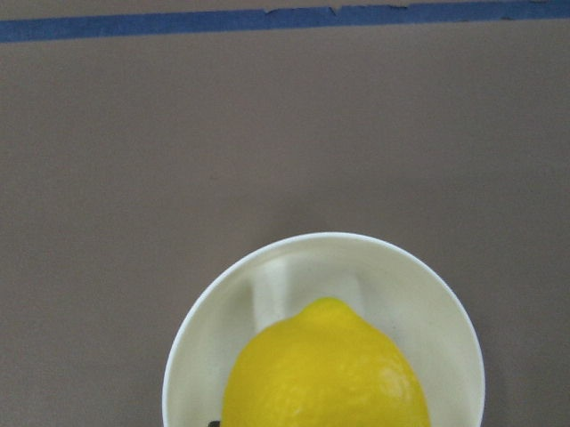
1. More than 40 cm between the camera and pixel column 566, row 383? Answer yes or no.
No.
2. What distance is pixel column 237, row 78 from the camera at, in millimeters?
194 mm.
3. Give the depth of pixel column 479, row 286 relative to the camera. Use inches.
8 in.
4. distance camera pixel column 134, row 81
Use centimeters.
19 cm.
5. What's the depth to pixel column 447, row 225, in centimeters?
20 cm.
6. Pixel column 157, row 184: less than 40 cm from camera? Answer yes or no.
Yes.
